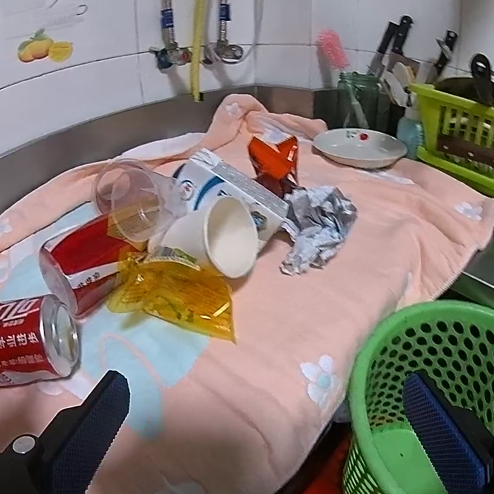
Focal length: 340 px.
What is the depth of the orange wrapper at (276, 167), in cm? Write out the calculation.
Physical size ≈ 4.9 cm
Endpoints: (253, 167), (297, 167)
Size in pixels = 297 - 253 = 44 px
Distance from the camera = focal length · physical size / size in pixels = 340 · 4.9 / 44 = 37.9 cm
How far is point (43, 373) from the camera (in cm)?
20.6
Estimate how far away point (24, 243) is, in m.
0.392
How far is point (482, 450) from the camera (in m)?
0.062
